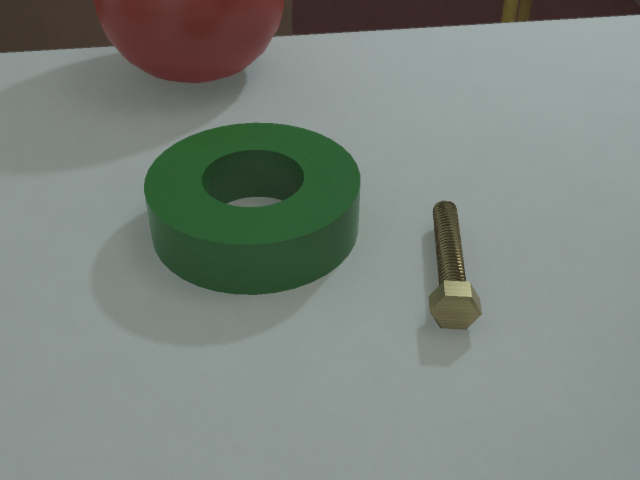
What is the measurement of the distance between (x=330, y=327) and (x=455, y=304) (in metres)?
0.035

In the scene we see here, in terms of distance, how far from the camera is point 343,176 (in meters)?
0.238

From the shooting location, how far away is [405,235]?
0.246m

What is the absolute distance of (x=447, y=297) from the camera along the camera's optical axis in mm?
205

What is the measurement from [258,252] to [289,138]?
57 mm

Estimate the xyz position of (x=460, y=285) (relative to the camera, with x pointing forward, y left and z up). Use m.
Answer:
(0.208, -0.039, -0.012)

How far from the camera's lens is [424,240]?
24.4cm

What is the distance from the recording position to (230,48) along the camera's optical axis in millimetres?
296

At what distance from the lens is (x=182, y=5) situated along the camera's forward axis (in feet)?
0.918

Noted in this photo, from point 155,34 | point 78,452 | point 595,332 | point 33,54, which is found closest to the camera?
point 78,452

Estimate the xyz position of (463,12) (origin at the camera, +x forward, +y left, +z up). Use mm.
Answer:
(2432, -459, 728)

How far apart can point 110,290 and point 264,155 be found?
2.63 inches

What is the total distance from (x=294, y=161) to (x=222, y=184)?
0.026 meters

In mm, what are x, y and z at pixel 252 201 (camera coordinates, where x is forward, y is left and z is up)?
(260, 23, 13)

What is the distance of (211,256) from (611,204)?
139 mm

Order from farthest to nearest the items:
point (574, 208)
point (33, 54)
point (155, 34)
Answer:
point (33, 54) → point (155, 34) → point (574, 208)

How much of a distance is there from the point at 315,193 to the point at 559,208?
0.285 ft

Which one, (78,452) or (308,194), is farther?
(308,194)

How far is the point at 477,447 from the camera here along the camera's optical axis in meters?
0.182

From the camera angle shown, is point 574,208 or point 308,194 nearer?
point 308,194

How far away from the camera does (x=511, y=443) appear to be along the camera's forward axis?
0.600ft

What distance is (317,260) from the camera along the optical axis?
0.224m

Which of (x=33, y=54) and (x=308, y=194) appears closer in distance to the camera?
(x=308, y=194)
